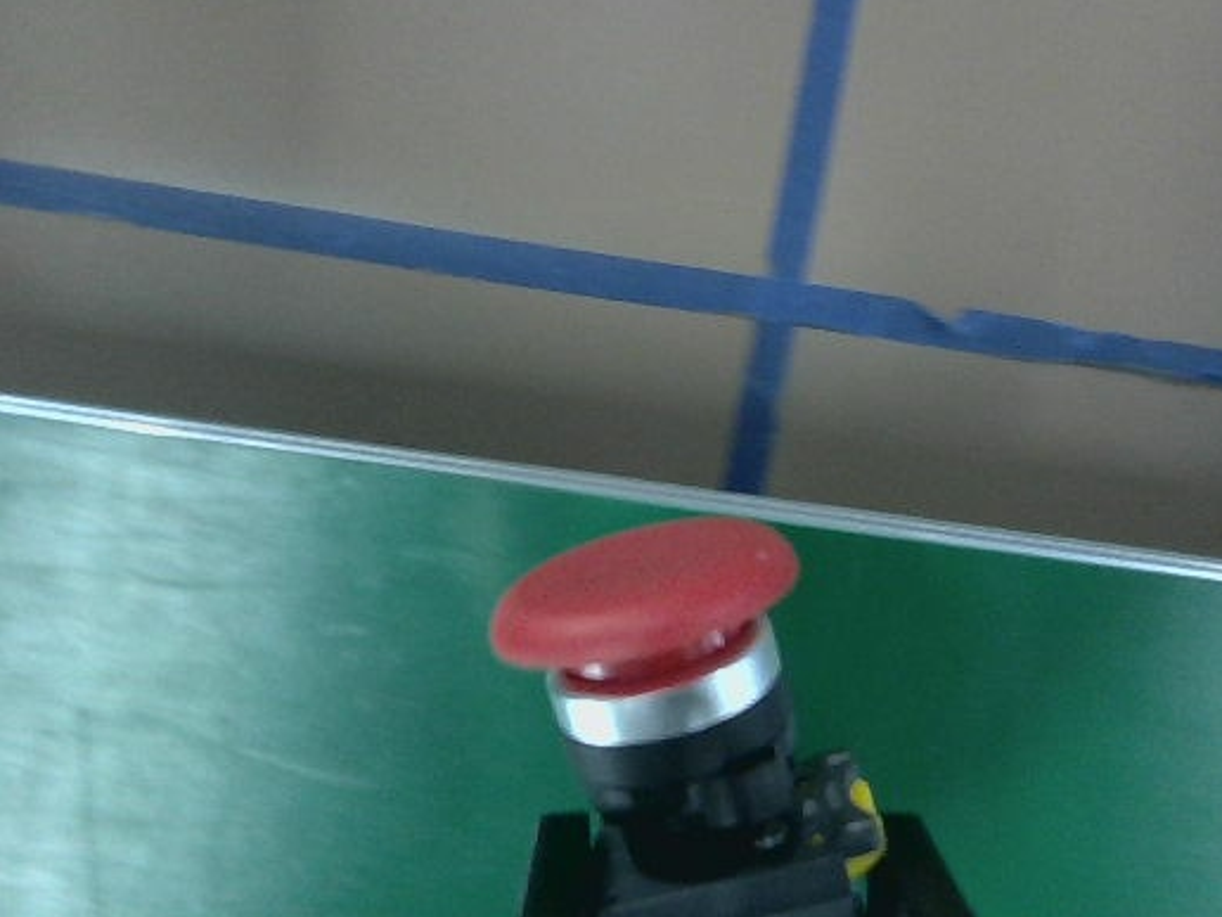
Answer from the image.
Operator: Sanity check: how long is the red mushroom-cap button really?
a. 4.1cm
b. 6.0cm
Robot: a. 4.1cm
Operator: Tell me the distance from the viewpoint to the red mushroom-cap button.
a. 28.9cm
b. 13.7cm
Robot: b. 13.7cm
